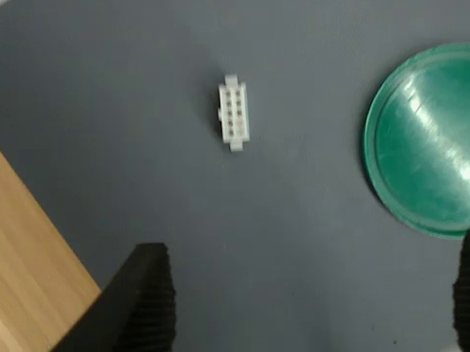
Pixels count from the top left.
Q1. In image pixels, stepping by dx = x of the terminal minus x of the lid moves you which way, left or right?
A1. left

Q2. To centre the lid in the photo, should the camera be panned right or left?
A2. right

